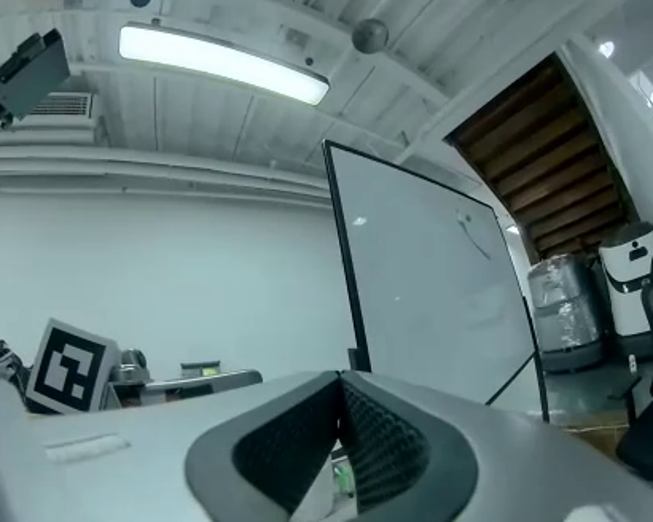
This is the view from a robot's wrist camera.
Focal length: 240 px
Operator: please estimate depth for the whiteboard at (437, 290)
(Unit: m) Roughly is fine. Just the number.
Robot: 0.7
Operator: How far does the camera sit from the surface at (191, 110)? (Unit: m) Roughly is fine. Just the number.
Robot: 1.6
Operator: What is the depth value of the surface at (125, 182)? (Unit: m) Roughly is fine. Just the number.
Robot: 1.8
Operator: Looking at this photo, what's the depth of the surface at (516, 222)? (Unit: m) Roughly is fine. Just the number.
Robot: 2.3
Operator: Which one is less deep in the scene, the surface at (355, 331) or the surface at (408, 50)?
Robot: surface at (355, 331)
